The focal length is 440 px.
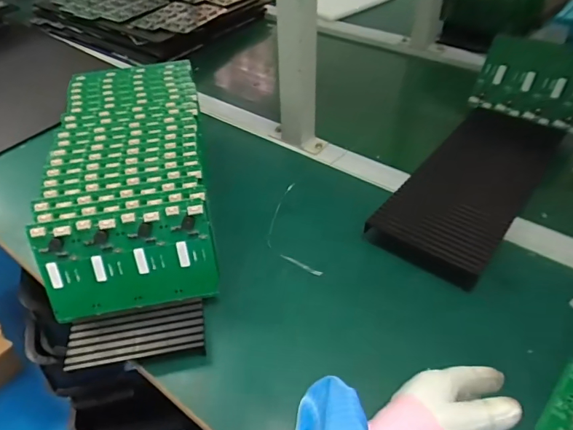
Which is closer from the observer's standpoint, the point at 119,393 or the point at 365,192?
the point at 365,192

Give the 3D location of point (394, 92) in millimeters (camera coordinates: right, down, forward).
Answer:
(263, -299, 1080)

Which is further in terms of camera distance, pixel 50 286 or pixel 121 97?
pixel 121 97

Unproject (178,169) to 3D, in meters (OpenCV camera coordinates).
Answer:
(-0.125, -0.053, 0.504)

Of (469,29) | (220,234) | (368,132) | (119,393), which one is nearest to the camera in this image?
(220,234)

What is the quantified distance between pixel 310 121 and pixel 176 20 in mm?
517

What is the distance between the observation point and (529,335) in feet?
1.612

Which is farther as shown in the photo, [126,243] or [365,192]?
[365,192]

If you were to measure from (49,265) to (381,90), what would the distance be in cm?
88.8

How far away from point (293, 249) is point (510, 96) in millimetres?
492

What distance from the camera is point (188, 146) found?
0.535 m

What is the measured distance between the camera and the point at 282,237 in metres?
0.578

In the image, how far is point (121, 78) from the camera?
0.661 metres

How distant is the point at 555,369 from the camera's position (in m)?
0.449

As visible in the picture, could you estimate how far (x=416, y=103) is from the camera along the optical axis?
1.032 metres

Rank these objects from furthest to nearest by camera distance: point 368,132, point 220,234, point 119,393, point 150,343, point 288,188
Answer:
1. point 368,132
2. point 119,393
3. point 288,188
4. point 220,234
5. point 150,343

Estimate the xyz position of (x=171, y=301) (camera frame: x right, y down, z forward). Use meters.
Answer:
(-0.131, 0.098, 0.495)

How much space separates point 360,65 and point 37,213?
893mm

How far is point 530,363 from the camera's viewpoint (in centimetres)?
46.7

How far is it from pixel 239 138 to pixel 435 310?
0.414 m

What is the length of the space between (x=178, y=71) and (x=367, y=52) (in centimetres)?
59.5

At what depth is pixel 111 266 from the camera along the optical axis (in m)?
0.469

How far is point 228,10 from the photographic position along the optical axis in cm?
106.2
